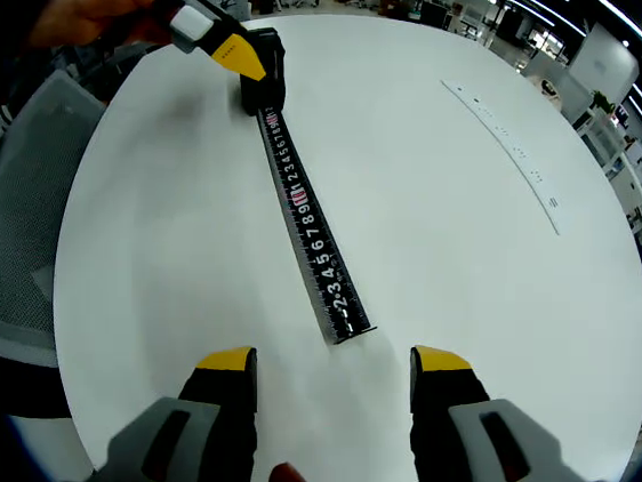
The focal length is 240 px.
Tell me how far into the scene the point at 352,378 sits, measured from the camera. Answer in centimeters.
13.4
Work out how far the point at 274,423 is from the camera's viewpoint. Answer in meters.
0.119
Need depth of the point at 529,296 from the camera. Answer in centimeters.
15.8
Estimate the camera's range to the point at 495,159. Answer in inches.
8.9
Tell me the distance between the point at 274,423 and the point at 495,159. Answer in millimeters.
342
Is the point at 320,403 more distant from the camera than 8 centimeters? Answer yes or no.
yes
